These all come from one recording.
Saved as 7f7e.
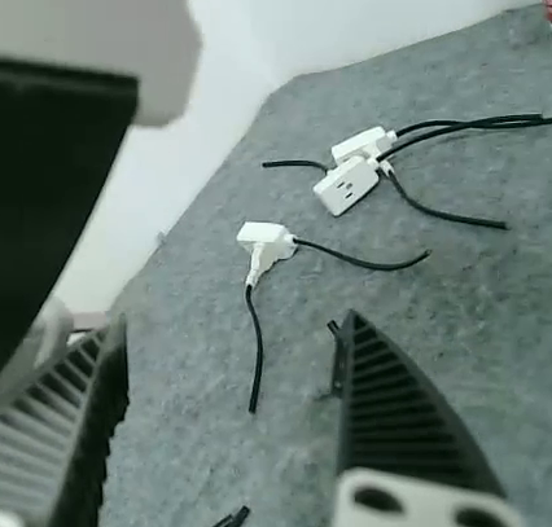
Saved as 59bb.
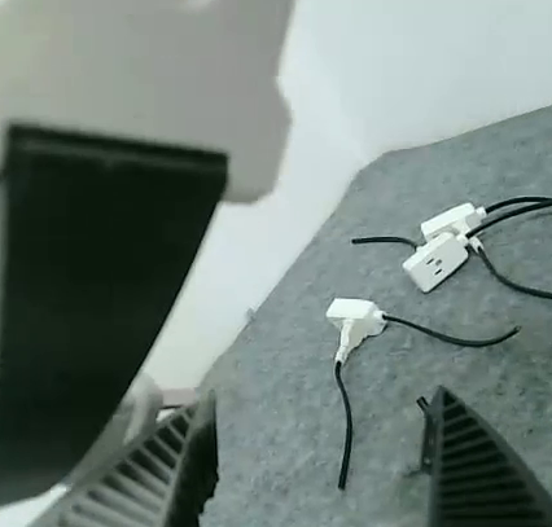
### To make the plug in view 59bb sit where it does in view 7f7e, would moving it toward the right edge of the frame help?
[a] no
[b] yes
a

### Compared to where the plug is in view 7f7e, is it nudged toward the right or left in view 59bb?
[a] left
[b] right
b

